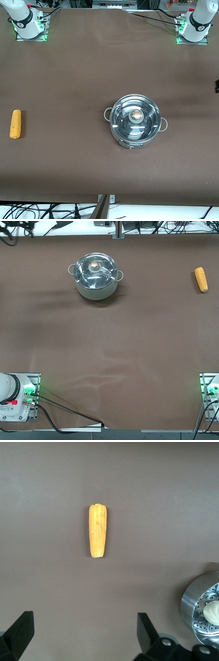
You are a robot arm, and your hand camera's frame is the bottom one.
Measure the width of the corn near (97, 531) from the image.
About 5.0 centimetres across.
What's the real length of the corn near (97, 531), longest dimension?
It's about 15.4 centimetres long.
